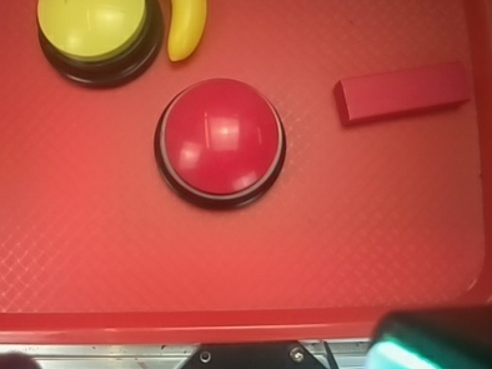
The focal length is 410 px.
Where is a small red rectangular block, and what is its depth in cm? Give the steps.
Pixel: (403, 93)
Opposite edges: (401, 70), (408, 113)
Size in the image = √((408 − 401)² + (113 − 70)²) = 44 px
Actual size ≈ 3.2 cm
Distance = focal length × actual size / size in the image = 410 × 3.2 / 44 = 29.8 cm
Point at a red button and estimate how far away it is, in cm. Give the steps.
Pixel: (221, 141)
Opposite edges: (156, 141), (284, 141)
Size in the image = 284 − 156 = 128 px
Actual size ≈ 8.5 cm
Distance = focal length × actual size / size in the image = 410 × 8.5 / 128 = 27.2 cm
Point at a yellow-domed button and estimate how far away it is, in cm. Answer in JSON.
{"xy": [96, 18], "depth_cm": 26.7}
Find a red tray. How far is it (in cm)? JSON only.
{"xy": [84, 225], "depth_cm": 29.6}
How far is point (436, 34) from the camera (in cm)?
30.3
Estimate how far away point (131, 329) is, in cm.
28.1
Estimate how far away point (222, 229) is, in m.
0.30
